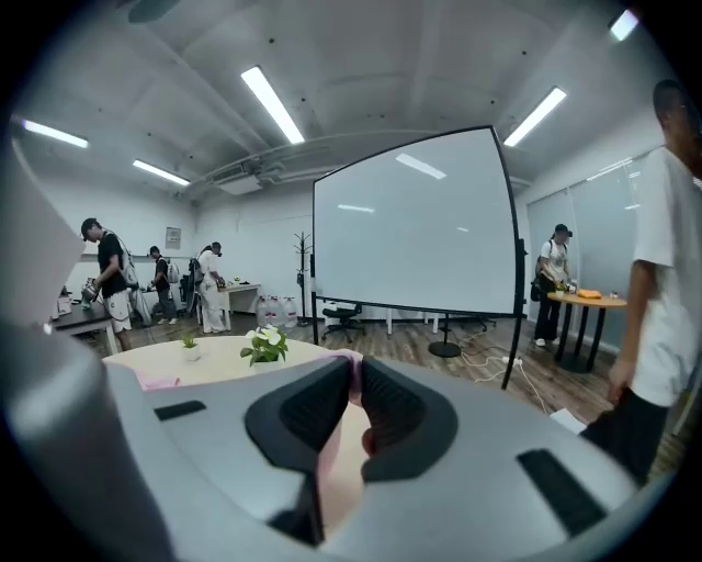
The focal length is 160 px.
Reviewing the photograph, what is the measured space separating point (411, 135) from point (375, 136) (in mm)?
712

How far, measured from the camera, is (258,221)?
3278mm

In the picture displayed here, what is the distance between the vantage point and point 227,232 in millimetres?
3393

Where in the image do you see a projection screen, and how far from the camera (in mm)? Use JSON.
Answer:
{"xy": [416, 225], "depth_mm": 762}

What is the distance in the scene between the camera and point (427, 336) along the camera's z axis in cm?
233.2

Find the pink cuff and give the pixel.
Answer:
[353, 368]

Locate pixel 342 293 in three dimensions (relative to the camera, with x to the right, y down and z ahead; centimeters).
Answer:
(-9.2, 10.8, 104.3)

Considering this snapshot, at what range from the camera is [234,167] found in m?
2.379

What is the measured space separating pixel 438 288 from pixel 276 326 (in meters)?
2.994

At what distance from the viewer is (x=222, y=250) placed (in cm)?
341.4

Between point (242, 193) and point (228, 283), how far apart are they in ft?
7.317

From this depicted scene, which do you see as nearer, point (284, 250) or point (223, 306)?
point (223, 306)

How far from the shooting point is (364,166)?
89.7cm

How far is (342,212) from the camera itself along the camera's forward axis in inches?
39.74

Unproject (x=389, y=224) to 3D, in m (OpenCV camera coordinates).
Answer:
(0.171, -0.273, 0.838)

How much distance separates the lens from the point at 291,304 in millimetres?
3001

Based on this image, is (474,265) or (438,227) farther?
(438,227)

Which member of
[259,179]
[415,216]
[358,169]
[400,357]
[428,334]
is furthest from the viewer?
[259,179]

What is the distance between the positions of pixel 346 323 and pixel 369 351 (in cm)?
83.3
